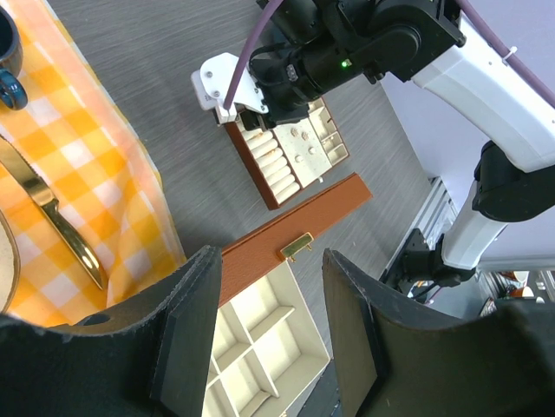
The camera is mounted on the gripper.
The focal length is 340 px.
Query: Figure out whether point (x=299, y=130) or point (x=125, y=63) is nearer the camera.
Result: Point (x=125, y=63).
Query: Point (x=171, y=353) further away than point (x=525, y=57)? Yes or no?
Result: No.
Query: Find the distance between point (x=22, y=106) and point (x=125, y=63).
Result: 146mm.
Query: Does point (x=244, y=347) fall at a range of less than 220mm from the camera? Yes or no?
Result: No.
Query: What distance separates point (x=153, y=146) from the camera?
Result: 429mm.
